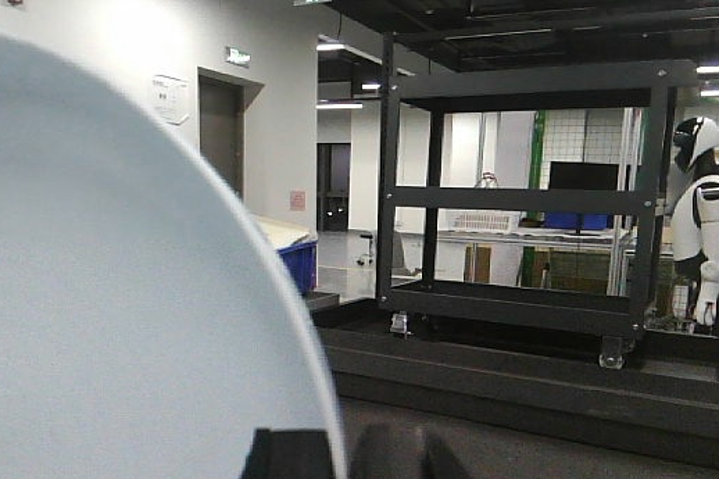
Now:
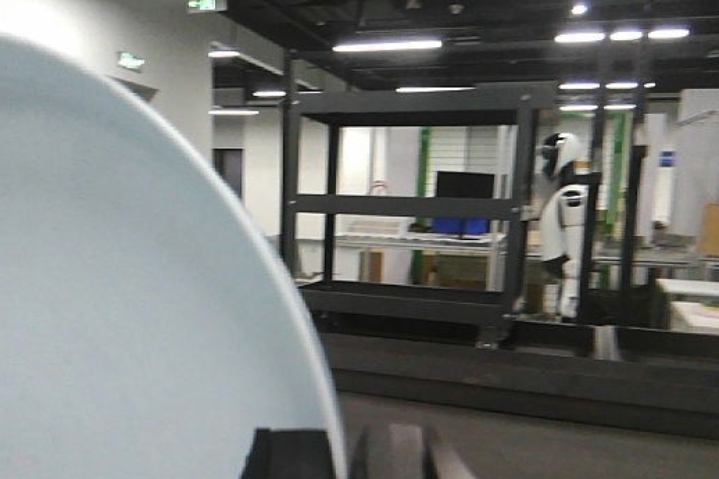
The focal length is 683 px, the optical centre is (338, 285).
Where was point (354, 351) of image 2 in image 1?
[452, 367]
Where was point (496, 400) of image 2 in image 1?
[625, 437]
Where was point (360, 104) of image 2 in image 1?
[465, 87]
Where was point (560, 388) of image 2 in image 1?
[710, 427]
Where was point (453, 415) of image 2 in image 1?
[570, 452]
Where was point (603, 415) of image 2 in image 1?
out of view
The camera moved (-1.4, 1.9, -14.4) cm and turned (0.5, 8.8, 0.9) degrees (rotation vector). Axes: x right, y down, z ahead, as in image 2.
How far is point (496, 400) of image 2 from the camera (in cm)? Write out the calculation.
In image 1: (625, 437)
Lens distortion: small
With the camera's turn undone = (625, 437) rotated by (-0.5, -8.8, -0.9) degrees = (511, 432)
Shift in y = 432 - 400 = 32 px
Pixels from centre = 432 - 285 = 147 px
Depth = (focal length * move down - pixels from centre * move ahead) / shift = (683 * 1.9 - 147 * (-14.4)) / 32 = (1297.7 - (-2116.8)) / 32 = 3414.5 / 32 = 106.7 cm
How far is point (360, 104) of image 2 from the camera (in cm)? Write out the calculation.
In image 1: (465, 87)
Lens distortion: small
With the camera's turn undone = (465, 87) rotated by (-0.5, -8.8, -0.9) degrees = (355, 95)
Shift in y = 95 - 104 = -9 px, too small to triangulate
Depth ≈ 184.0 cm
